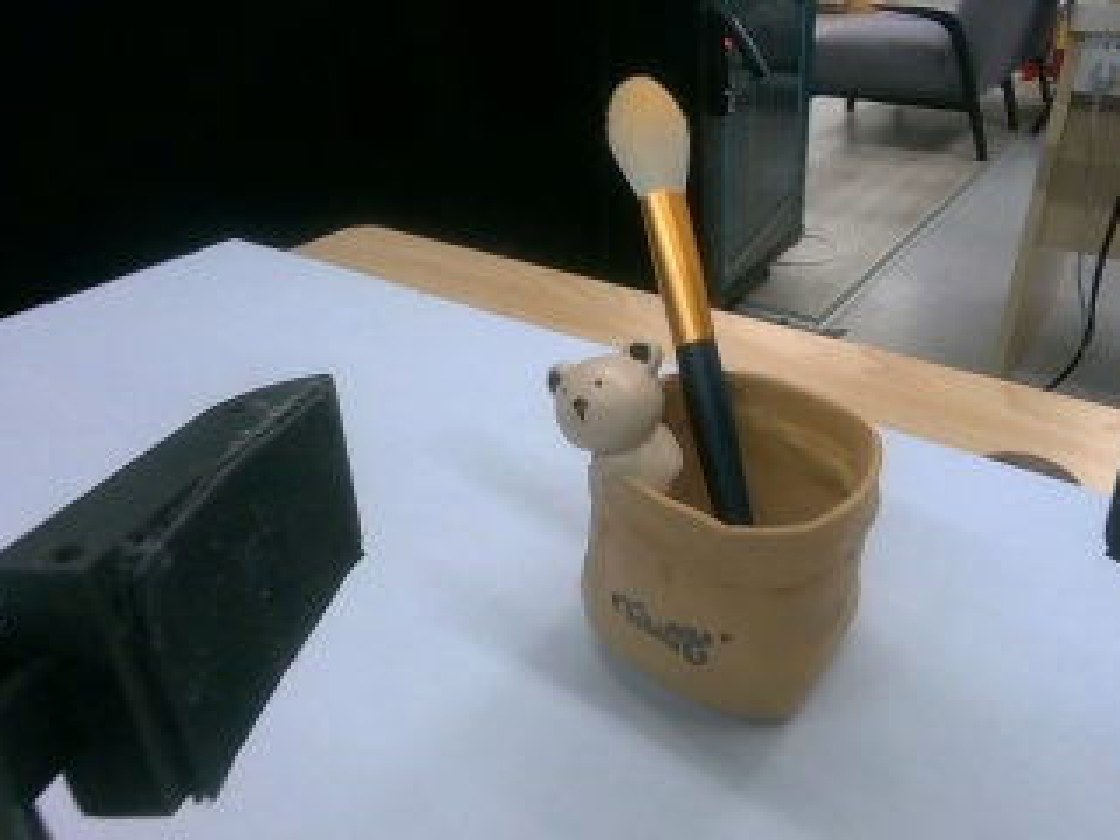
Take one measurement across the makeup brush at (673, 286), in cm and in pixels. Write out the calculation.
Real span ≈ 12.6 cm
Edges: (639, 80), (707, 491)
Span in pixels = √((707 − 639)² + (491 − 80)²) = 417 px
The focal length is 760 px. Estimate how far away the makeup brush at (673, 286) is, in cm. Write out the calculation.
Depth = focal length × real span / span in pixels = 760 × 12.6 / 417 = 23.0 cm
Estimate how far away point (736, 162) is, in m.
1.694
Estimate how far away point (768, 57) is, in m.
1.686
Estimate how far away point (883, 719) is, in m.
0.217
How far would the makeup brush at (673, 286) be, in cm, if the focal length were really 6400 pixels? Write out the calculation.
Depth = focal length × real span / span in pixels = 6400 × 12.6 / 417 = 193.4 cm
